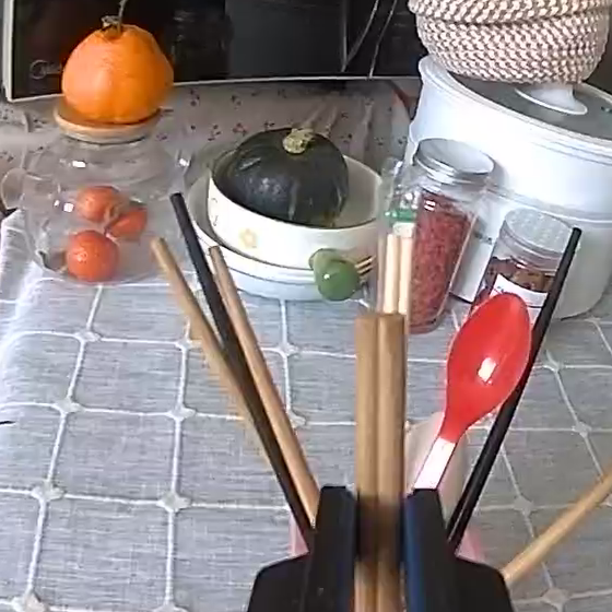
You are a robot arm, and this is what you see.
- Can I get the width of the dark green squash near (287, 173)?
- 10.4 cm
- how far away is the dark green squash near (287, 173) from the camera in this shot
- 50.3 cm
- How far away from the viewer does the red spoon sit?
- 23.6 cm
